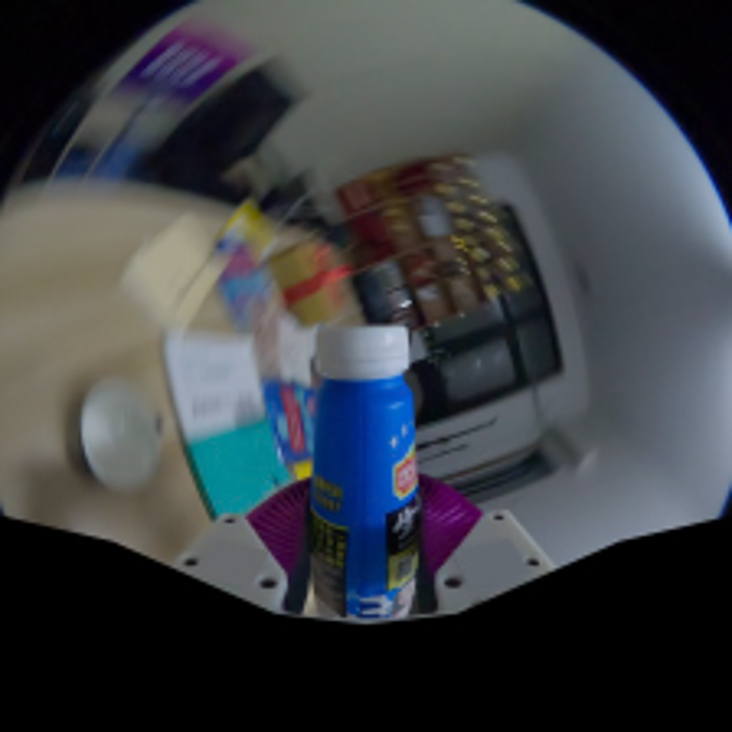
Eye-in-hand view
Tell me the distance between the camera and pixel <243, 452>. Give it in m. A rough figure will do. Tell me briefly.
Estimated at 0.4 metres.

At what distance from the camera does pixel <200, 292> appear? Give it in m. A rough figure will do. Tell me briefly.
About 0.4 metres.

Checking: how far is pixel <191, 210> from pixel <602, 374>? Give it in m. A rough figure will do. Tell me briefly.
approx 4.0 metres

how much deeper in the frame is pixel <540, 174> than pixel <191, 210>
Give it in m. A rough figure will do. Tell me briefly.
Depth difference is 1.8 metres.

Is pixel <602, 374> more in the foreground than pixel <586, 514>?
no

How far is pixel <475, 207> from pixel <243, 452>? Give it in m. A rough figure will do. Tell me briefly.
Around 3.4 metres.

